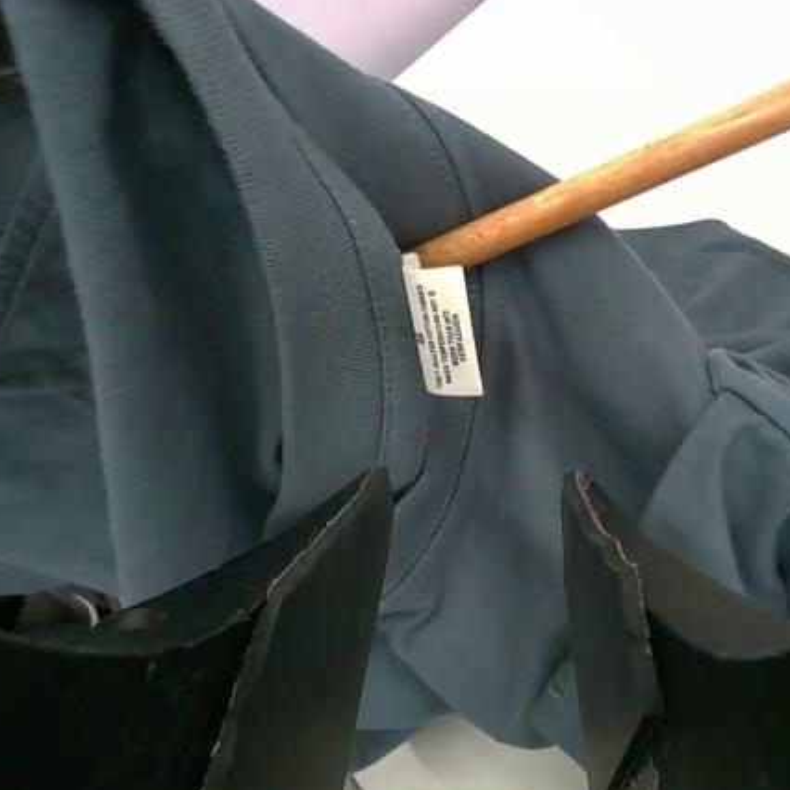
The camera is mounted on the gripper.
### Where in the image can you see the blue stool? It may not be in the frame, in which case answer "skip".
skip

